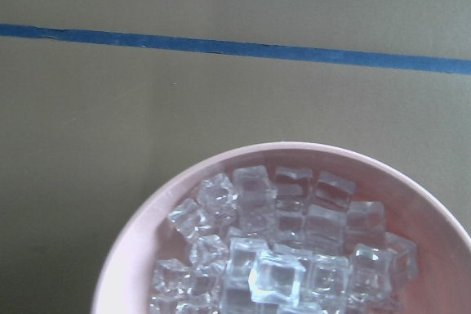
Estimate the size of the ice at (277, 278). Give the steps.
Physical size ≈ 3.0 cm
Opposite edges: (250, 274), (300, 283)
Apparent size = √((300 - 250)² + (283 - 274)²) = 51 px
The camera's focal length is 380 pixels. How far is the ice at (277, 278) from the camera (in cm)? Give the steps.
Depth = focal length · physical size / apparent size = 380 · 3.0 / 51 = 22.4 cm
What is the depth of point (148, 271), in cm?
24.3
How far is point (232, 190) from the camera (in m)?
0.230
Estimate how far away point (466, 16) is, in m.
0.269
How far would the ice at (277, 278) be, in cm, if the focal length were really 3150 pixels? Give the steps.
Depth = focal length · physical size / apparent size = 3150 · 3.0 / 51 = 185.3 cm
